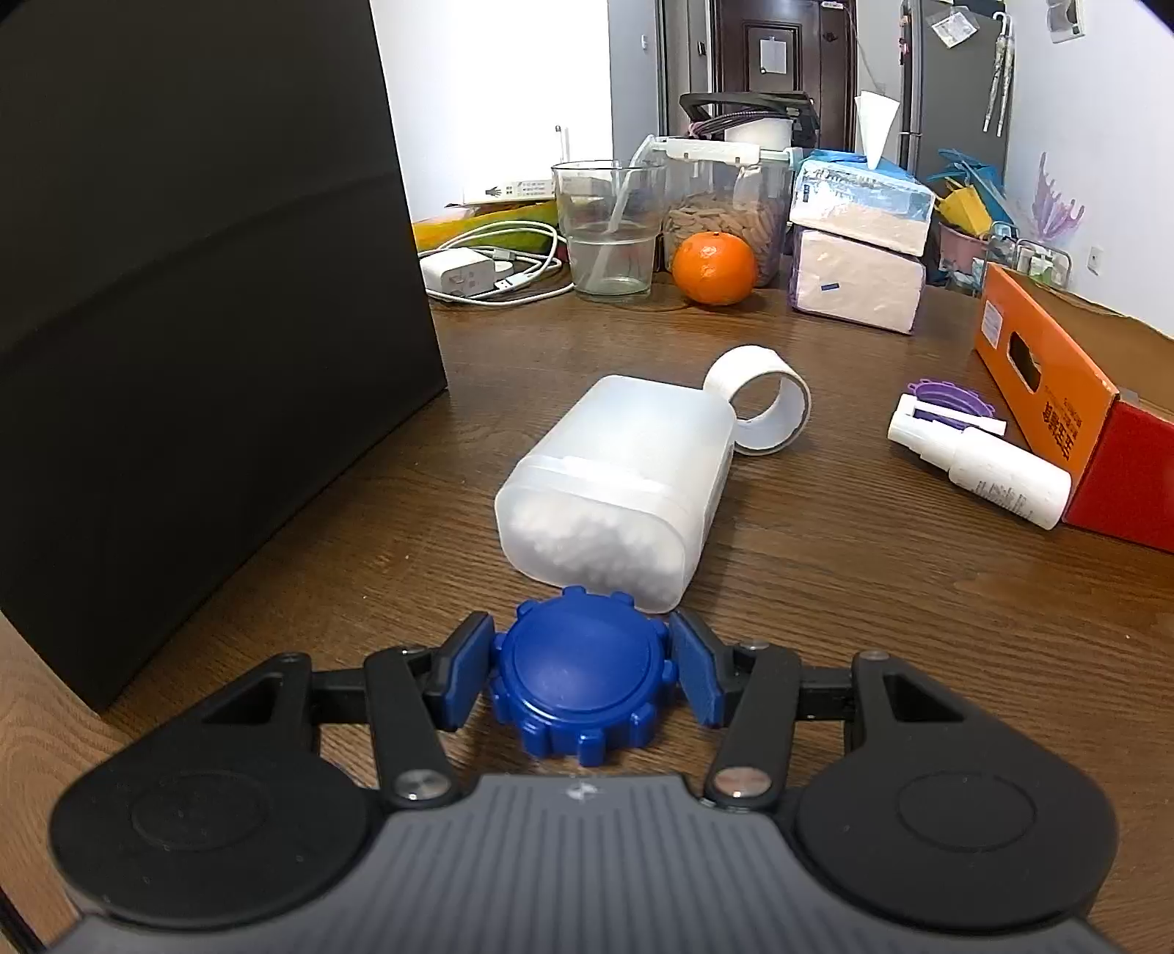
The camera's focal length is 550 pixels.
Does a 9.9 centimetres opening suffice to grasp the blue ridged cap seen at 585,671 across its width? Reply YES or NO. YES
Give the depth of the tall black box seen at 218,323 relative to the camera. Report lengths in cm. 16.9 centimetres
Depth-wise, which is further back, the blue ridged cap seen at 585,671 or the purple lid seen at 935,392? the purple lid
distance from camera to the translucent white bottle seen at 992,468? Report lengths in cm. 19.7 centimetres
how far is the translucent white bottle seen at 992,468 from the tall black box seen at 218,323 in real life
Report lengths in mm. 330 millimetres
